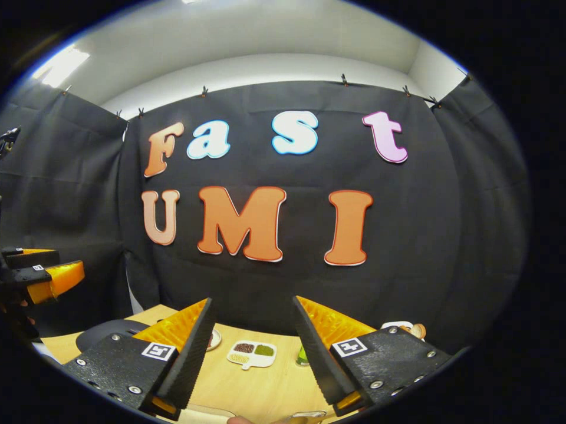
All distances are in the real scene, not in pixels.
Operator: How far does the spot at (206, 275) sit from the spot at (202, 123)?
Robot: 78.1 centimetres
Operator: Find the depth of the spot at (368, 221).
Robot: 64.4 centimetres
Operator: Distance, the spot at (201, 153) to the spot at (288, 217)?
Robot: 46.0 centimetres
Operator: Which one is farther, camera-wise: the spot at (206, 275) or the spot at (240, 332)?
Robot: The spot at (206, 275)
